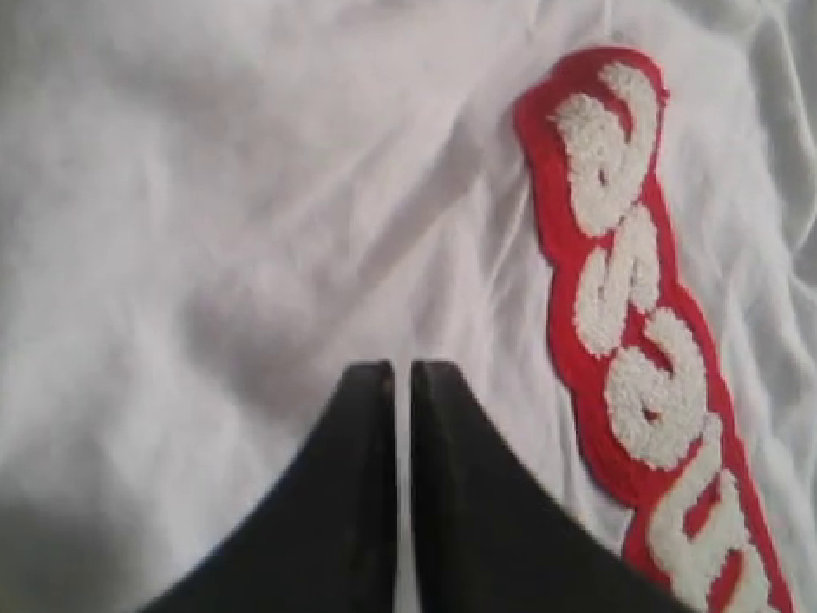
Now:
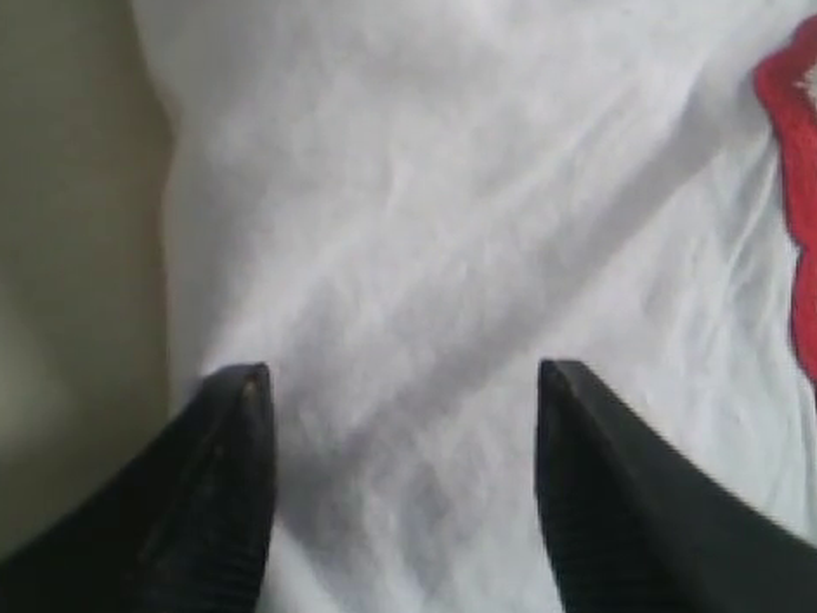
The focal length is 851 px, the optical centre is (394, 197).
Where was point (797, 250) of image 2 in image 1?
[550, 269]
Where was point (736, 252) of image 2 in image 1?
[494, 273]
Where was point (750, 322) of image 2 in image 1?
[509, 337]
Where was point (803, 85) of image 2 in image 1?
[554, 119]
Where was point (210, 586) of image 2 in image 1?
on the gripper
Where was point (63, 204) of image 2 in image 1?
out of view
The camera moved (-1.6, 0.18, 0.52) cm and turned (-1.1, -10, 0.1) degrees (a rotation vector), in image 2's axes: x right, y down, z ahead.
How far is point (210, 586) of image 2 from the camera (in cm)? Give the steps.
Same point in image 1: it moves with the camera, so can't triangulate
Depth ~ 8.9 cm
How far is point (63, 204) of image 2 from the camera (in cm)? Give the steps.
Same point in image 1: out of view, so can't triangulate
Depth ~ 11.7 cm
